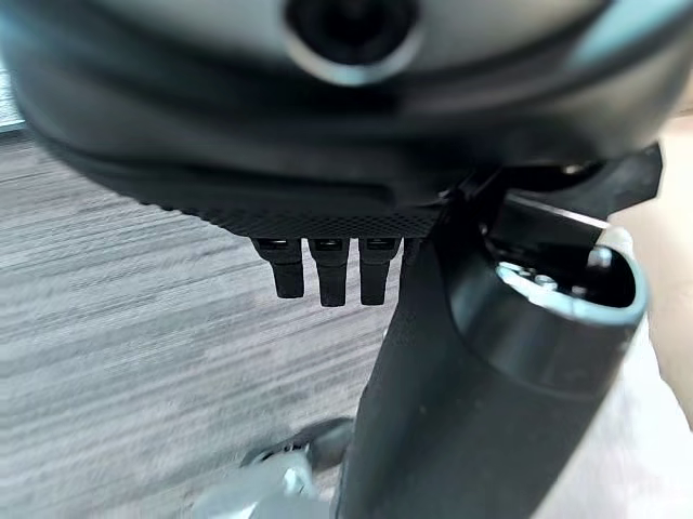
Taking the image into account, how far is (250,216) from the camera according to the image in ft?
0.26

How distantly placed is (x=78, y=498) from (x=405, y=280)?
64.1 cm

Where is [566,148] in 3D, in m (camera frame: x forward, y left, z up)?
(0.053, -0.033, 0.020)

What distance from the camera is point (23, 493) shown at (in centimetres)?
44.4

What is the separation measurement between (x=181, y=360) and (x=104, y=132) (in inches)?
21.28

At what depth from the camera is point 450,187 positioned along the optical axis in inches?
2.39

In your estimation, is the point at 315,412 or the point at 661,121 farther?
the point at 315,412

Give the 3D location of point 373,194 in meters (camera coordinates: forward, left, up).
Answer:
(0.061, -0.002, 0.015)

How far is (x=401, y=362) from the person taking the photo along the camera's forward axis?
2.62 inches

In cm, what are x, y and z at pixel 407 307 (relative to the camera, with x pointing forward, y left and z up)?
(6.7, -0.9, -0.7)

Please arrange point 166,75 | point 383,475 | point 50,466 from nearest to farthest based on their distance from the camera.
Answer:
point 166,75, point 383,475, point 50,466

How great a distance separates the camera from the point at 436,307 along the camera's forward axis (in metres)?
0.06

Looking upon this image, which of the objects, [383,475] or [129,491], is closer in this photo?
[383,475]

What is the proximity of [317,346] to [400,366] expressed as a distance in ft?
1.61

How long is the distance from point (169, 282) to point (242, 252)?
12.1 cm

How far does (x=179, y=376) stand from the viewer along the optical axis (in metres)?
0.50

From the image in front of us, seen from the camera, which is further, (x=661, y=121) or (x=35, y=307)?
(x=35, y=307)

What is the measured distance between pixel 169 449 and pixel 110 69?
1.905 feet

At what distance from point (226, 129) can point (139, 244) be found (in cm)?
59.6

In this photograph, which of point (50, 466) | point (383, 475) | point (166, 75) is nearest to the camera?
point (166, 75)

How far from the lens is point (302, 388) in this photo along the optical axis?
52.4cm

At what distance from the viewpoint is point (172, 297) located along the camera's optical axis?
52.5 cm

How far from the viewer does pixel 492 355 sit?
5.3 cm
